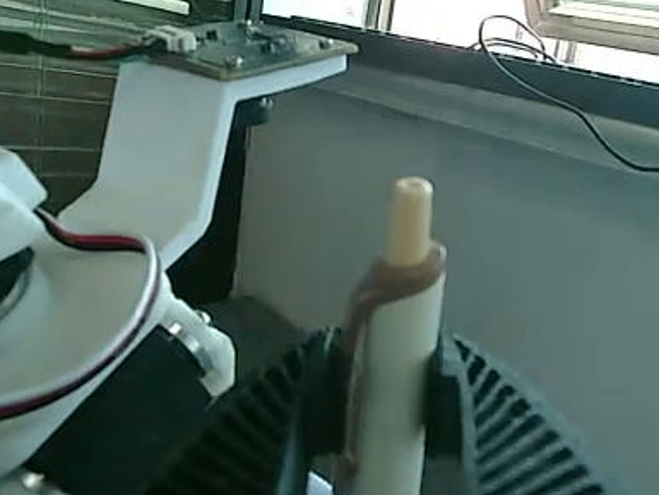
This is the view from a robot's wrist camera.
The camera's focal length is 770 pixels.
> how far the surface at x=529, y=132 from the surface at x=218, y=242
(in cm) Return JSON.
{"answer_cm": 40.6}
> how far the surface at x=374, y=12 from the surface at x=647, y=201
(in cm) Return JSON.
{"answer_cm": 44.2}
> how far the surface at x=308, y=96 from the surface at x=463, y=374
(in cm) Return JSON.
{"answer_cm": 60.2}
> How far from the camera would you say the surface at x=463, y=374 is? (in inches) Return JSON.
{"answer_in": 4.4}
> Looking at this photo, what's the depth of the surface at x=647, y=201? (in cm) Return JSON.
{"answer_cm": 46.1}
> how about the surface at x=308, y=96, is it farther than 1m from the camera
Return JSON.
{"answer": false}
